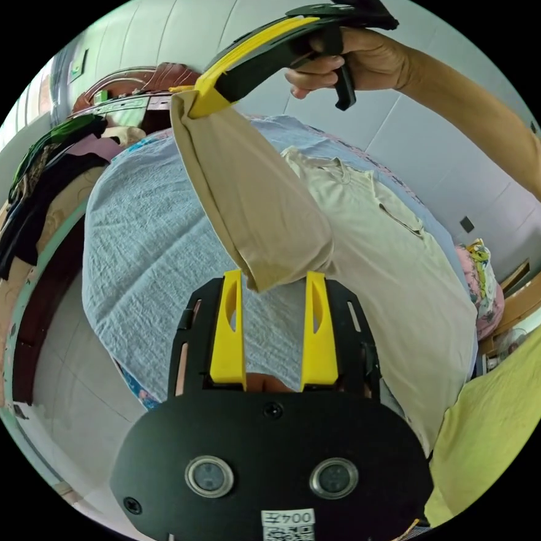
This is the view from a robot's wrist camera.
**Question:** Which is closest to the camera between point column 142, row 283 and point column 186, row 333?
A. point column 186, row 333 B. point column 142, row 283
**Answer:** A. point column 186, row 333

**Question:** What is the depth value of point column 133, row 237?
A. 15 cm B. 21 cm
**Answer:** B. 21 cm

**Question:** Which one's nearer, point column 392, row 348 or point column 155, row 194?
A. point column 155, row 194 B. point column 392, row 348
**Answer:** B. point column 392, row 348

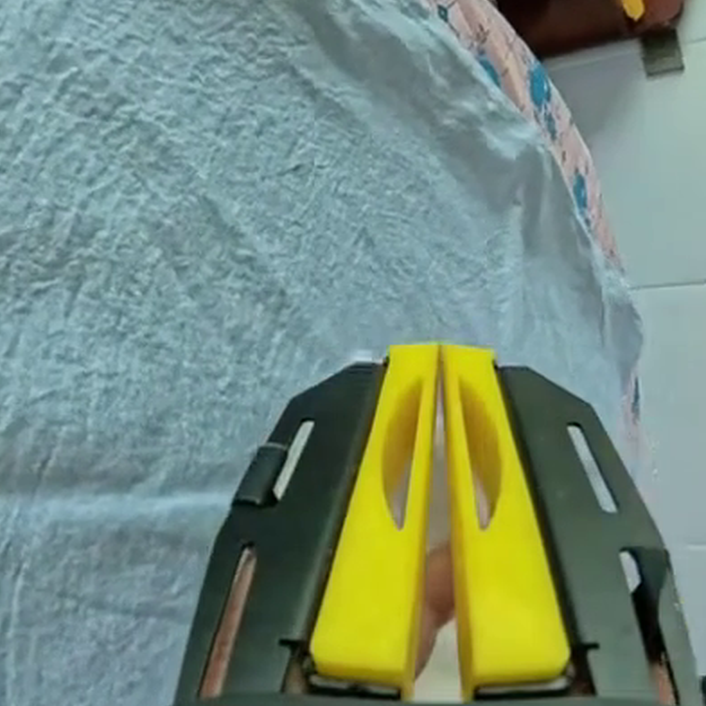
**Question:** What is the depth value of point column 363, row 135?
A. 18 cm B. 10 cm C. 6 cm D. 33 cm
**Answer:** A. 18 cm

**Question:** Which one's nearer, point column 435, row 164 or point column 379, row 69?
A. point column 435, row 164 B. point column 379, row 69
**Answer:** B. point column 379, row 69

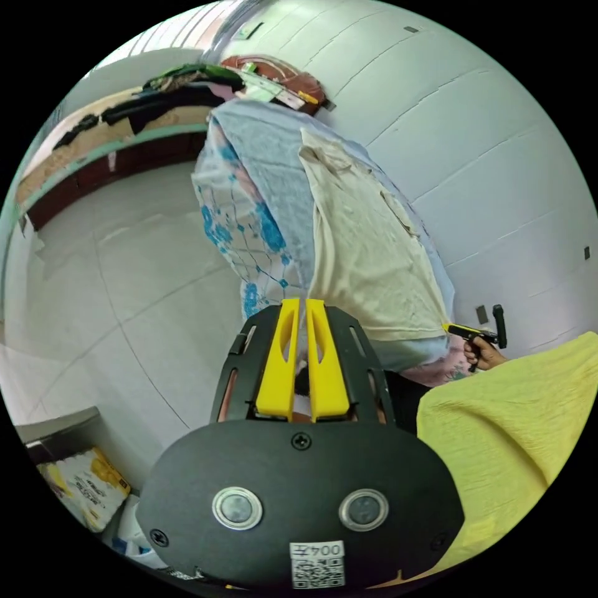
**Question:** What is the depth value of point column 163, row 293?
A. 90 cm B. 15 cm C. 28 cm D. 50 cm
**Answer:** A. 90 cm

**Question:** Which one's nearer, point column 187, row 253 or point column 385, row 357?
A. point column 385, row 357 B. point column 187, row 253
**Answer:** A. point column 385, row 357

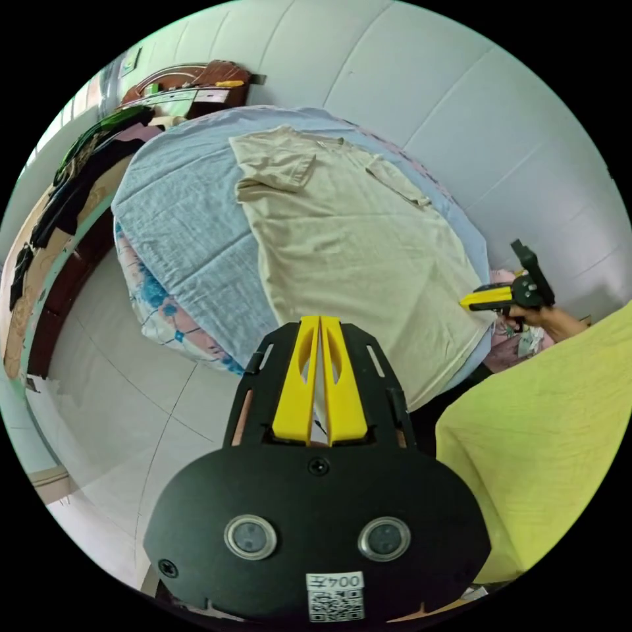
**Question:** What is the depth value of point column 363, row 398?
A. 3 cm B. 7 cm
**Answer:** B. 7 cm

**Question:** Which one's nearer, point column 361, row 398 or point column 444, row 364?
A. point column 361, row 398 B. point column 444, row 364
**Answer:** A. point column 361, row 398

